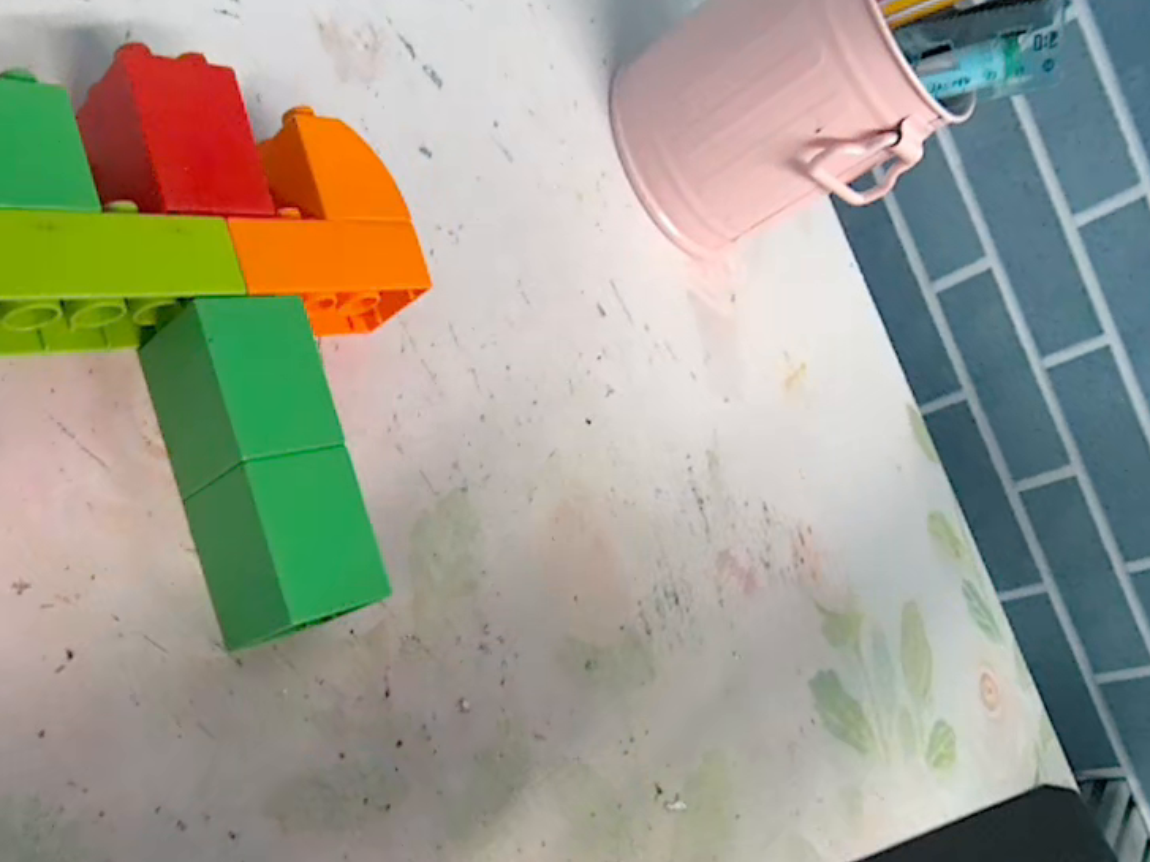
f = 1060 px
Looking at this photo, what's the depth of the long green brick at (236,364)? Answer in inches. approx. 10.2 inches
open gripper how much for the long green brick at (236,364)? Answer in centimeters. approx. 4.3 centimeters
